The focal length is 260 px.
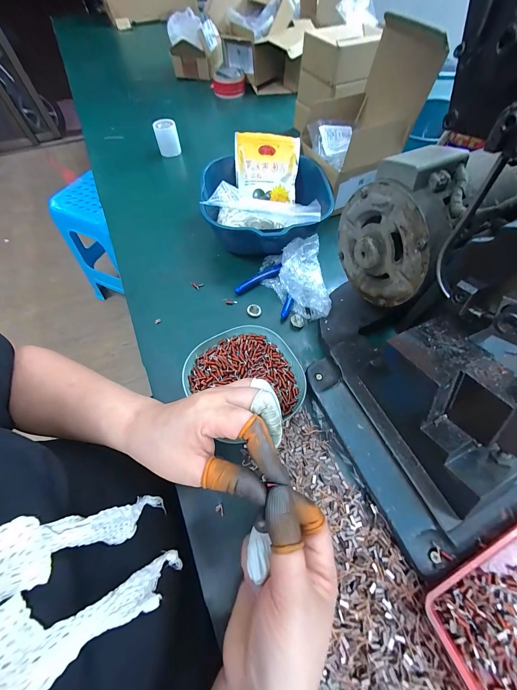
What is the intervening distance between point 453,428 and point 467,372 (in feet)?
0.190

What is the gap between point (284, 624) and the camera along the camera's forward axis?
0.147 meters

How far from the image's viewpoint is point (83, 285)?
1388 millimetres

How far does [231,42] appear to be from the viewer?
662 millimetres

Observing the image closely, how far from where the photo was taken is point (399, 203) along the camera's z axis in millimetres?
237

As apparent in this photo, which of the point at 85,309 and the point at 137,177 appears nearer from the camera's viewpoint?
the point at 137,177

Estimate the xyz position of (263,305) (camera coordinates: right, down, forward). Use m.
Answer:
(0.008, -0.059, 0.391)

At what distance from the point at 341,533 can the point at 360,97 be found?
0.634m

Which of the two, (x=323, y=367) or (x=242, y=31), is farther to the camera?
(x=242, y=31)

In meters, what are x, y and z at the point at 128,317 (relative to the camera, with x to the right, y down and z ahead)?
(-0.652, -0.138, 1.306)

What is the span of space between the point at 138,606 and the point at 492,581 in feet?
0.983

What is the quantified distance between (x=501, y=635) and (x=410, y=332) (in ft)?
0.829

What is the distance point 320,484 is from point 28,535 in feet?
0.768

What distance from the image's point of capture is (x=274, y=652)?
14.4 cm

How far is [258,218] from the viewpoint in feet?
1.327

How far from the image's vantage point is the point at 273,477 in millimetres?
182

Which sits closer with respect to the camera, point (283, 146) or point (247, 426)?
point (247, 426)

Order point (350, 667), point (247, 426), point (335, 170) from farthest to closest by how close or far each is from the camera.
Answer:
1. point (335, 170)
2. point (350, 667)
3. point (247, 426)

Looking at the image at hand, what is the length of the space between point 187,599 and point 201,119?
104.3 centimetres

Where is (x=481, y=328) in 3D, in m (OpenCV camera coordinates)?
(0.193, -0.014, 0.226)

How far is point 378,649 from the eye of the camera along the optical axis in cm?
21.0

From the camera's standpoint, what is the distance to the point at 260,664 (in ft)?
0.481

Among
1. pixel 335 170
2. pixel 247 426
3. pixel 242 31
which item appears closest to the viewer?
pixel 247 426
